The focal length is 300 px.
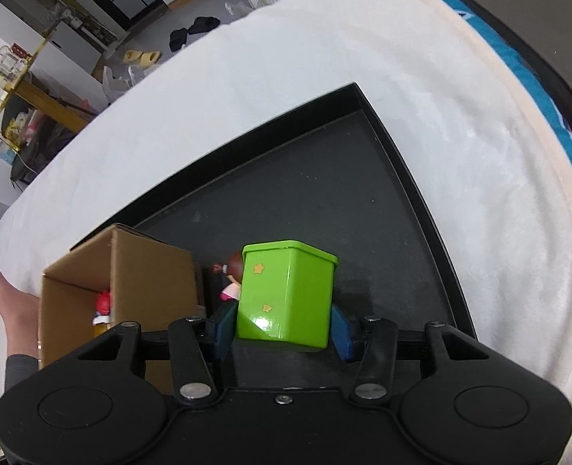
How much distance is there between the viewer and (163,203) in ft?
0.949

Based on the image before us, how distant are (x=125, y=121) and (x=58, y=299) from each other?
34.5 centimetres

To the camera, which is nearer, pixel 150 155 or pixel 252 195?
pixel 252 195

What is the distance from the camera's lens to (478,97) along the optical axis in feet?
0.647

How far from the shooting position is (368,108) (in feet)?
0.668

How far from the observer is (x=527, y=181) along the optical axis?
162 millimetres

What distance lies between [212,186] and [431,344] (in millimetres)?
243

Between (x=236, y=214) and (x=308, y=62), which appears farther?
(x=308, y=62)

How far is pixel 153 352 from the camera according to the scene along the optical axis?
86mm

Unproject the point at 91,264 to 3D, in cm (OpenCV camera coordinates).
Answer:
(-16.3, 2.6, 21.1)

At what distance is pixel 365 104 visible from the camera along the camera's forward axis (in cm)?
20.8

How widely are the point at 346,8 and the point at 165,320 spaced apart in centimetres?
40.3

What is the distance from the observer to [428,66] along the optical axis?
0.228m

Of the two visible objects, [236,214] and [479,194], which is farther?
[236,214]

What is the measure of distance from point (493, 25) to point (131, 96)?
62.2cm

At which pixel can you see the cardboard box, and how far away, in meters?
[147,265], 0.178 meters

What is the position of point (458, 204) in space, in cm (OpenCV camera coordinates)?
(12.3, -2.0, 18.7)

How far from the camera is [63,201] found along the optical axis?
18.72 inches

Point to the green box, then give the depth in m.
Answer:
(285, 291), 0.119 m
